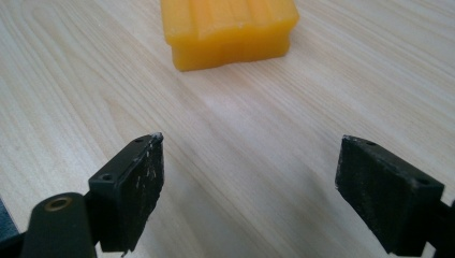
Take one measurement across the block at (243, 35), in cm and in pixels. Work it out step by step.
Actual span: about 6.8 cm
Edges: (164, 35), (289, 35)
Span in pixels = 289 - 164 = 125 px
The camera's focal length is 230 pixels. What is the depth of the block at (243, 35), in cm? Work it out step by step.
Depth = focal length * actual span / span in pixels = 230 * 6.8 / 125 = 12.5 cm
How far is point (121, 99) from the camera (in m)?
0.139
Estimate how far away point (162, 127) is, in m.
0.131
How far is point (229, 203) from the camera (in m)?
0.114
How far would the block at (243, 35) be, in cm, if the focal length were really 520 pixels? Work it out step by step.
Depth = focal length * actual span / span in pixels = 520 * 6.8 / 125 = 28.3 cm
